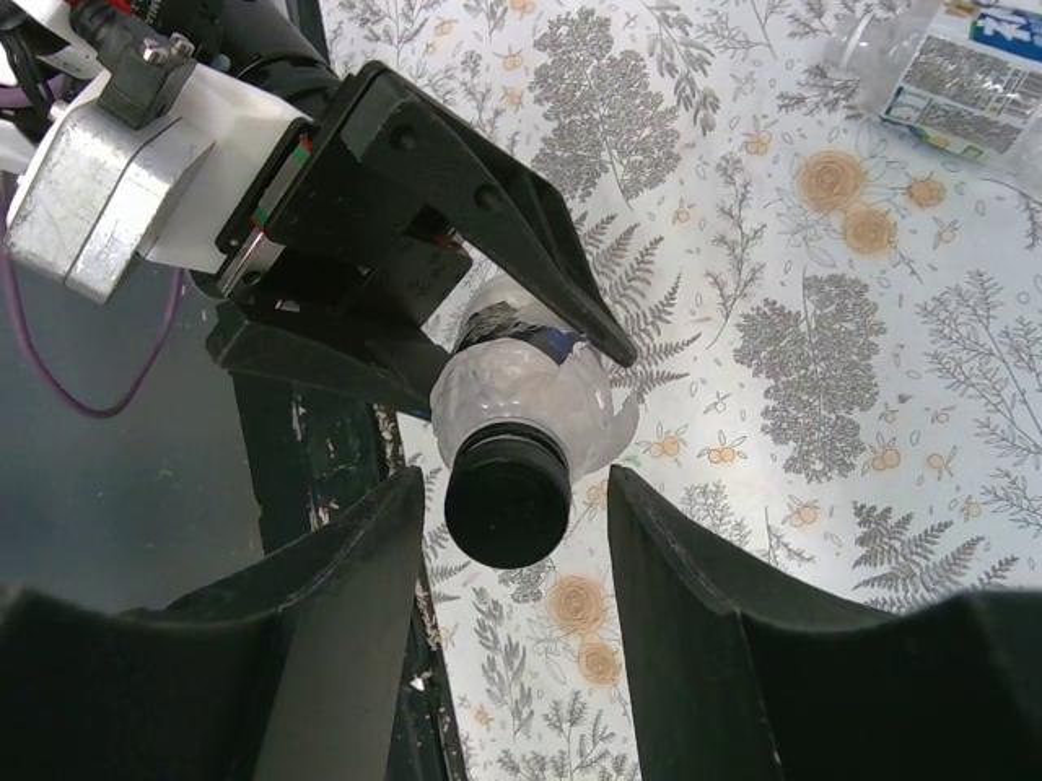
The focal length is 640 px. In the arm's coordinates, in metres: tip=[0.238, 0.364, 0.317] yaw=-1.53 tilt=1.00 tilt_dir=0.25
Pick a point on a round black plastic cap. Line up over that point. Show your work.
Round black plastic cap: at (508, 485)
Going straight down, the gripper lands at: (515, 479)
Error right in the picture: about -0.001 m
Error up in the picture: about -0.001 m
Picture right, in the arm's axes = (cos(yaw), sin(yaw)) = (cos(-1.53), sin(-1.53)) = (0.041, -0.999)
Picture up, in the arm's axes = (-sin(yaw), cos(yaw)) = (0.999, 0.041)
Move = error right * picture right + error up * picture up = -0.001 * (0.041, -0.999) + (-0.001) * (0.999, 0.041) = (-0.001, 0.001) m
New position = tip + move = (0.238, 0.364) + (-0.001, 0.001) = (0.237, 0.365) m
Length of the move = sqrt((-0.001)^2 + 0.001^2) = 0.001 m
Lined up to begin with (within 0.02 m)? 0.001 < 0.02, so yes
